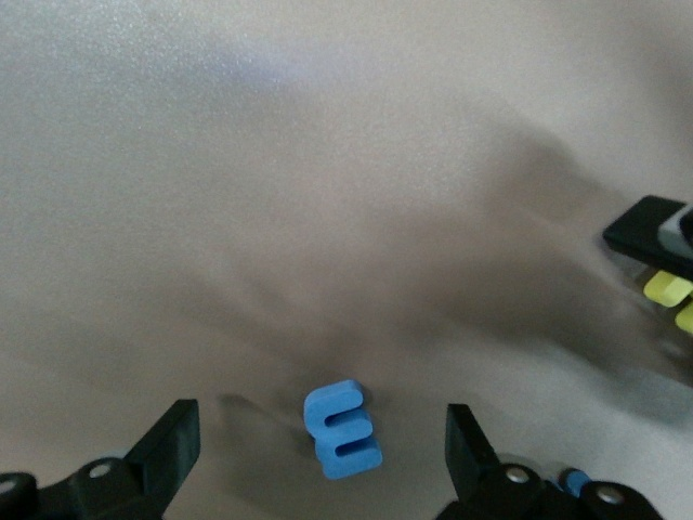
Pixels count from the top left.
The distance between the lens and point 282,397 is 164 mm.
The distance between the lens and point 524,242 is 156 mm.
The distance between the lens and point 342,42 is 136 mm.
